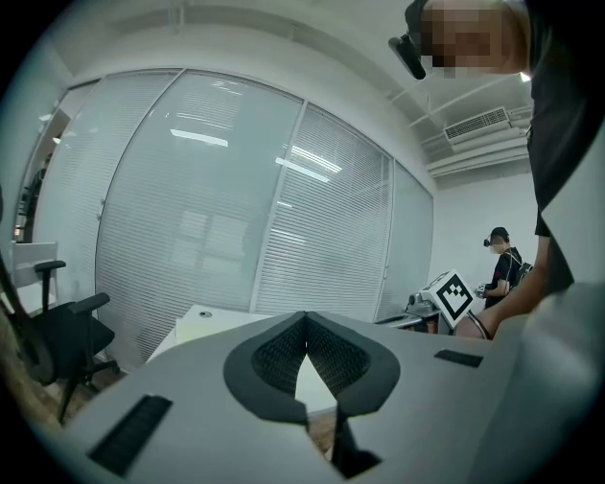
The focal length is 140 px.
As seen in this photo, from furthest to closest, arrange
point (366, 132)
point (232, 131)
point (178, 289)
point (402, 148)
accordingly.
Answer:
1. point (402, 148)
2. point (366, 132)
3. point (232, 131)
4. point (178, 289)

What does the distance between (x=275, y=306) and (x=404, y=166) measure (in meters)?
1.873

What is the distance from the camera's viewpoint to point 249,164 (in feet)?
2.479

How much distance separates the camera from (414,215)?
1387mm

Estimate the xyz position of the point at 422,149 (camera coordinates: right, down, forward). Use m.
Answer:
(1.846, -1.443, 1.620)

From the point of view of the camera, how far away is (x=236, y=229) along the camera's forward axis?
736 mm

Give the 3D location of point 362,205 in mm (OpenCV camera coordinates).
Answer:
(474, -287, 1071)

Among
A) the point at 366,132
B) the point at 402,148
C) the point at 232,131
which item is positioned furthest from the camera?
the point at 402,148

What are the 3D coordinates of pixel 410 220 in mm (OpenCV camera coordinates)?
(1172, -230, 1346)

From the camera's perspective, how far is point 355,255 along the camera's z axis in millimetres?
1035

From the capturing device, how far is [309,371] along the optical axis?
15.52 inches

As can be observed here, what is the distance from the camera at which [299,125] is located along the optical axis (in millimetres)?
867

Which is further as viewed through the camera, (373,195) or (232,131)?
(373,195)

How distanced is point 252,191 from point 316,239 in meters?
0.481

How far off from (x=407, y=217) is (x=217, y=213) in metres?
1.693

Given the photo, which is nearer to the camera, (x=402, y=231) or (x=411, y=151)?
(x=402, y=231)

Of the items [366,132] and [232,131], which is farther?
[366,132]

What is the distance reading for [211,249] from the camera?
0.687 m

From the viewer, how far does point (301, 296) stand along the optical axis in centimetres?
87.3

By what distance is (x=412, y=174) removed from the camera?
4.579 feet

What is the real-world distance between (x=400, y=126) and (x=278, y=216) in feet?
6.896

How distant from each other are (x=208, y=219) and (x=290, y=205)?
46.3 centimetres

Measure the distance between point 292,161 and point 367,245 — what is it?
827 mm
